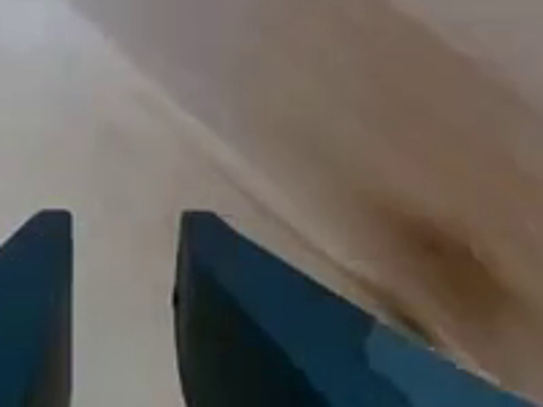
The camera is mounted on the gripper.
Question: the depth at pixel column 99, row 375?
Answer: 0.146 m.

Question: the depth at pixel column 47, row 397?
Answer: 0.070 m.

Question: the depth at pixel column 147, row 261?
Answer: 0.143 m.

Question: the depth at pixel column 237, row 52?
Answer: 0.136 m.

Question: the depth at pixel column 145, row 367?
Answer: 0.145 m.

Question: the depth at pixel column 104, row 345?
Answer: 0.145 m.

